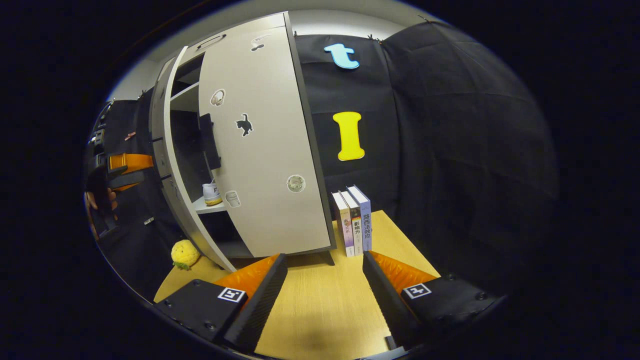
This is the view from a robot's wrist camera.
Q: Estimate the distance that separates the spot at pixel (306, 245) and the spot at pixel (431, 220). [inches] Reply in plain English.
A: Measured in 3D, the distance from the spot at pixel (306, 245) to the spot at pixel (431, 220) is 29.0in.
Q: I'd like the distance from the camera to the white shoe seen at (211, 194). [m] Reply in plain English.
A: The z-distance from the camera to the white shoe seen at (211, 194) is 0.401m.
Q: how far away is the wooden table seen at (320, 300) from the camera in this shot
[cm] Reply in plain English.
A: The distance from the camera to the wooden table seen at (320, 300) is 35.3cm.
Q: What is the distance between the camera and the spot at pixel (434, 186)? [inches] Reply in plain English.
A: The spot at pixel (434, 186) is at a depth of 26.9in.
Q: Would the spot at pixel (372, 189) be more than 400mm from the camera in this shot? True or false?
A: True.
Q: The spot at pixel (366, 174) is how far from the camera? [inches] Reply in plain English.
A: The spot at pixel (366, 174) lies at roughly 35.5in from the camera.
